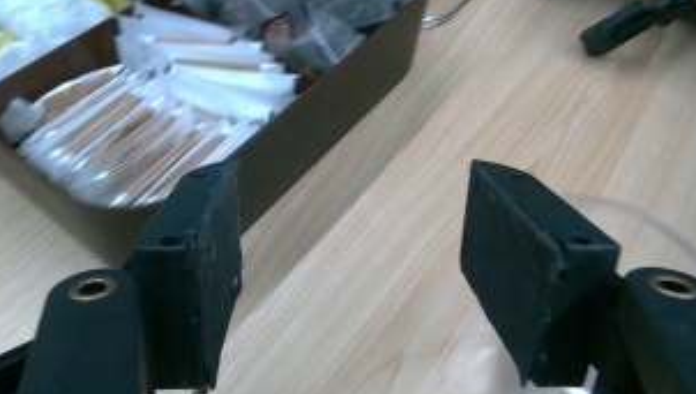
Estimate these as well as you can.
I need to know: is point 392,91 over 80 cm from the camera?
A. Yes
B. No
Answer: B
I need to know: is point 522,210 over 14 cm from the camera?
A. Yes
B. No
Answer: B
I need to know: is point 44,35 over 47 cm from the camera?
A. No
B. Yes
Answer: A
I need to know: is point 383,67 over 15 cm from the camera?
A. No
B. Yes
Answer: B
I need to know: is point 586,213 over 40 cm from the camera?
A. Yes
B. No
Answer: B
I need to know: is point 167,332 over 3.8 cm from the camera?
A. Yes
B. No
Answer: A
